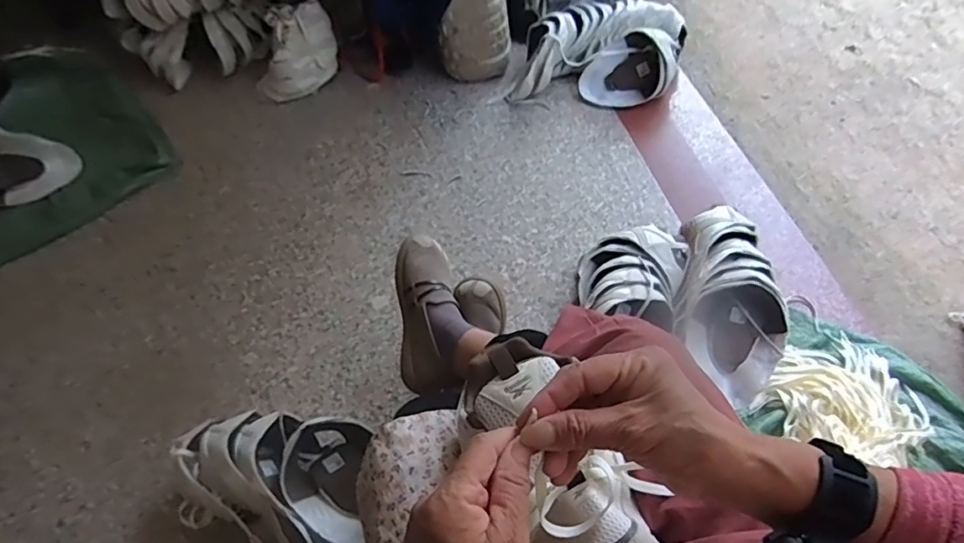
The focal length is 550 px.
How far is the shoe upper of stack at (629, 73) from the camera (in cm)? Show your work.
Opposite edges: (584, 101), (678, 43)
Real size ≈ 26.1 cm
Apparent size = sqrt((678 - 584)^2 + (101 - 43)^2) = 110 px
Distance = focal length * real size / apparent size = 550 * 26.1 / 110 = 130.5 cm
